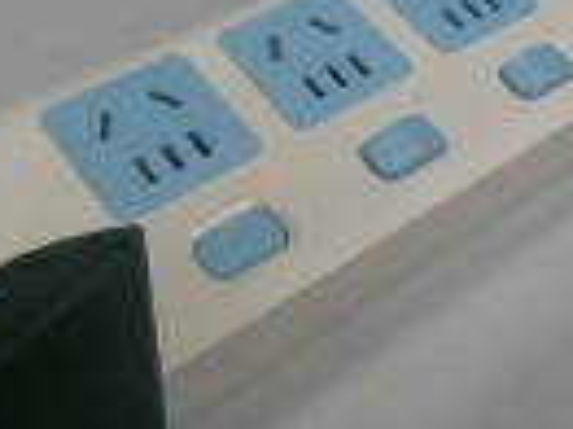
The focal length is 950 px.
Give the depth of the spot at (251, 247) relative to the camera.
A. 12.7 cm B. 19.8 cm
B.
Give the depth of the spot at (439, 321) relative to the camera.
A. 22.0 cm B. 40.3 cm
A.
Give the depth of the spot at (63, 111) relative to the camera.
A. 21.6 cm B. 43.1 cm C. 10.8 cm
A.
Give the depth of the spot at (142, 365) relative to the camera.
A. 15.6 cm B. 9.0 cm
B.
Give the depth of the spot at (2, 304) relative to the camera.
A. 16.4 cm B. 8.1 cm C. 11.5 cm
B.
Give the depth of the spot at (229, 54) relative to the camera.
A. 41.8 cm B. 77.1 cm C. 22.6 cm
C.
